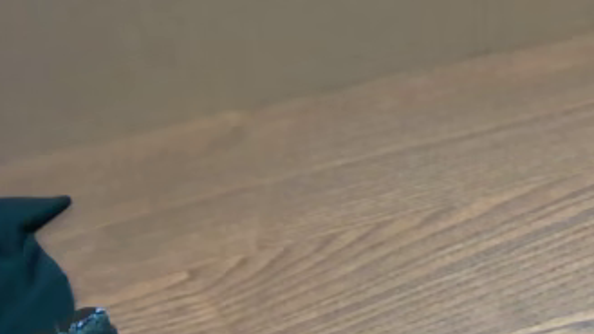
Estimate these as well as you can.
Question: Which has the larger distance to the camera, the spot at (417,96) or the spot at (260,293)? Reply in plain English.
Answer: I think the spot at (417,96).

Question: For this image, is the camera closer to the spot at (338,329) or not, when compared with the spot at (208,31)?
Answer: yes

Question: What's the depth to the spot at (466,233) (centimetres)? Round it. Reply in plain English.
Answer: The spot at (466,233) sits about 37 cm away.

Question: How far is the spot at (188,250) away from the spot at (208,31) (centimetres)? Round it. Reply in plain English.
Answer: Somewhere around 24 cm.

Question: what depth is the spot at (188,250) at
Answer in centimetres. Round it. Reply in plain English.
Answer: The depth is 44 cm.

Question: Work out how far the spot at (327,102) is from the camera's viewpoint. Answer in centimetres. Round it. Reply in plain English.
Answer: 60 cm or so.

